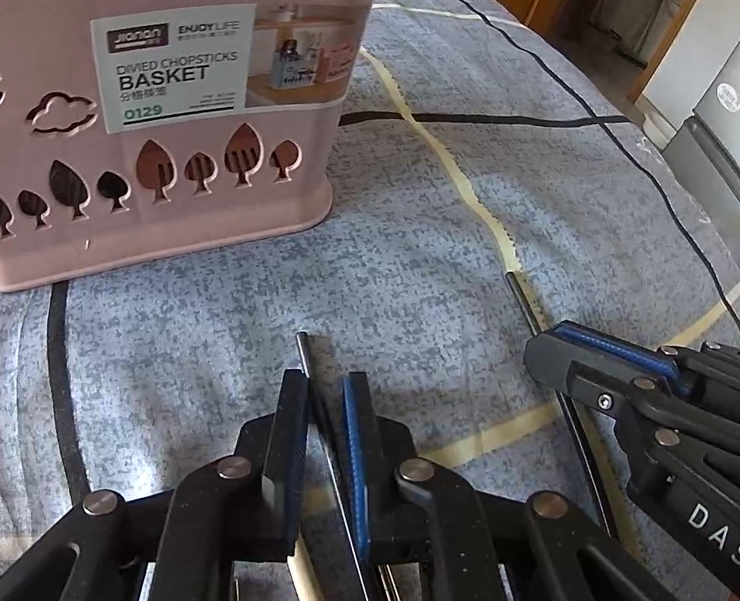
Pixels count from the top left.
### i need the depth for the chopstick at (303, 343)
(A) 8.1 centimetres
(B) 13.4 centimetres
B

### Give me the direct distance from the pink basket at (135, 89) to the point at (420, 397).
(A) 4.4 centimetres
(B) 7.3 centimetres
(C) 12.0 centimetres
C

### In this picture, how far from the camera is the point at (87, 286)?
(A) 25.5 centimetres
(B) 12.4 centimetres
B

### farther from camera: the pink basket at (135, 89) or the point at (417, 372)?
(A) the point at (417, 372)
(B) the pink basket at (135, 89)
A

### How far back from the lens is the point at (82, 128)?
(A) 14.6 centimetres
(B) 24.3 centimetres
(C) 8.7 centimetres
C

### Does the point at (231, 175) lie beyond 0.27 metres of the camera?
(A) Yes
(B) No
B

